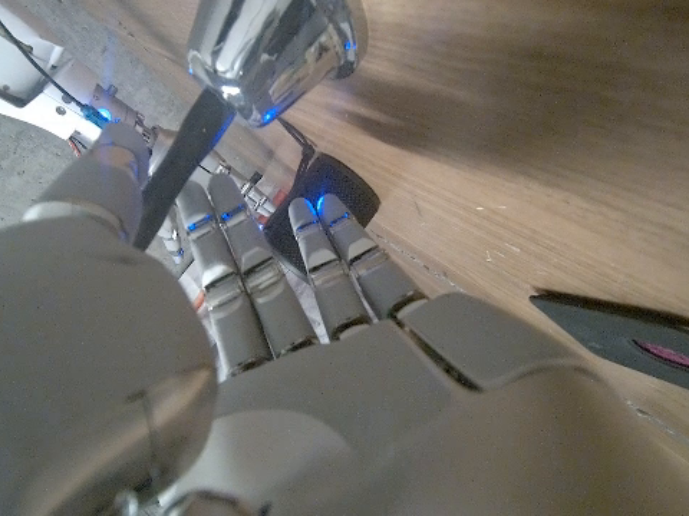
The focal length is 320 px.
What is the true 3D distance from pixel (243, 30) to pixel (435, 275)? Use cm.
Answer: 38.1 cm
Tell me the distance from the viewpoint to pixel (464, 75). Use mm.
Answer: 116 mm
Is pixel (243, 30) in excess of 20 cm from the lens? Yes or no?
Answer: no
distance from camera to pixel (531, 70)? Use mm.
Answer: 100 mm
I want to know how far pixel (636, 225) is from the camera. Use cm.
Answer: 12.7 cm
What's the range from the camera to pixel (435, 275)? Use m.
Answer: 0.446 m
